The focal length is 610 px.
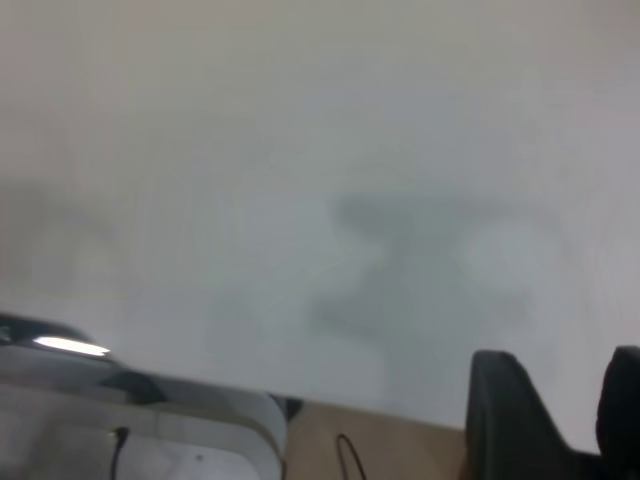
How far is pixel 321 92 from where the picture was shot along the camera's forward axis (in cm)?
45.7

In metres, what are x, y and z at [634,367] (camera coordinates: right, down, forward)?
(0.061, 0.023, 0.117)

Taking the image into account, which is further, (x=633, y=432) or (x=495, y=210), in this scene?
(x=495, y=210)

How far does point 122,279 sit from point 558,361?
13.28 inches

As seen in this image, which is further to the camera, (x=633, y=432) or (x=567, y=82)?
(x=567, y=82)

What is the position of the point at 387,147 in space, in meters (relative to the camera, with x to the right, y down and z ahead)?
(0.055, -0.074, 0.460)

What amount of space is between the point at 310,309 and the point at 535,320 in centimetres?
17.2

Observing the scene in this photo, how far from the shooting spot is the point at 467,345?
46.8 cm

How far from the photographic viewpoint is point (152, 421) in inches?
17.83

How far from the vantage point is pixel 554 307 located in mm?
468

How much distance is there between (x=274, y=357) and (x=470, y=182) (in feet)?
0.656

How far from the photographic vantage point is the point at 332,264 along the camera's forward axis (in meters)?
0.463

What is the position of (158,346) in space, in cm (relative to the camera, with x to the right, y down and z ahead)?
(-11.8, 7.7, 46.3)

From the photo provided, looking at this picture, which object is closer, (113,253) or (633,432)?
(633,432)

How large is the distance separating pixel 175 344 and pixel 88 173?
0.144 metres

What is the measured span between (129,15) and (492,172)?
0.293m

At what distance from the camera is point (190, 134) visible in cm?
45.6

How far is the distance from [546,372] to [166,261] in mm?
302

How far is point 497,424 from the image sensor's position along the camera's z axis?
0.303ft

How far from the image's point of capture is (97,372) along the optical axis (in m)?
0.463

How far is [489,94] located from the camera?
1.508 ft
